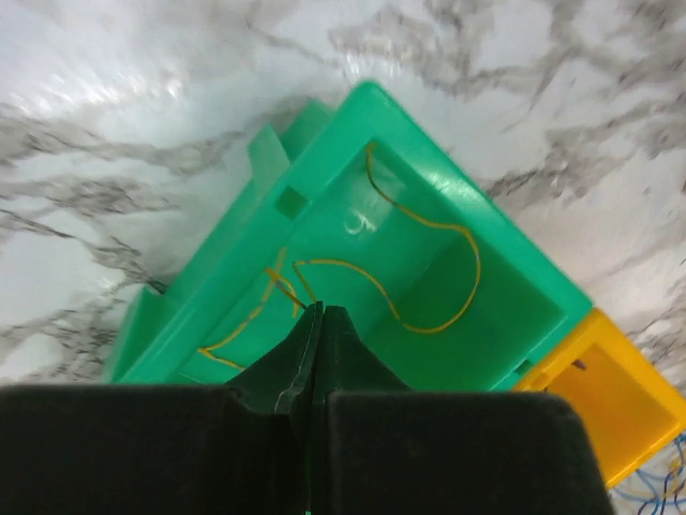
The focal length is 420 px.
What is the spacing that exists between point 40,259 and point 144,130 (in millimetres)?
71

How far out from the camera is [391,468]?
0.029 metres

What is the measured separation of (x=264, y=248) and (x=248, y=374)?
0.124 feet

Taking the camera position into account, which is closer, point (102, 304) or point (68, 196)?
point (68, 196)

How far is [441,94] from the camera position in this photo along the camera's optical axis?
0.606ft

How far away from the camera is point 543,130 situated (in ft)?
0.673

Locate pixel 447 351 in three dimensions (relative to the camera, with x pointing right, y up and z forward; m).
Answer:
(0.044, -0.039, 0.183)

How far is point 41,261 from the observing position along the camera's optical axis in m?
0.173

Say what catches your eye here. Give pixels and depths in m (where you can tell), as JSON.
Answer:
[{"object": "yellow cable", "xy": [478, 268]}, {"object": "green bin", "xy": [515, 290], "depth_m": 0.168}]

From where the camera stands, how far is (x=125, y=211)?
17.3cm

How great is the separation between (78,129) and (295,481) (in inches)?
6.10

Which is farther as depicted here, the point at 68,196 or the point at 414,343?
the point at 414,343

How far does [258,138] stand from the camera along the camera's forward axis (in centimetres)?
16.7

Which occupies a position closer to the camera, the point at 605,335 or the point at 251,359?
the point at 605,335

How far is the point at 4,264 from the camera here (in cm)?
17.0

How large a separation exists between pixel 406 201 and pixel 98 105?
13.3cm

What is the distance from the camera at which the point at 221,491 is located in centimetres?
3.8

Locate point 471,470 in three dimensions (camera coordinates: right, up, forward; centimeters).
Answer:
(0.9, -1.5, 2.9)
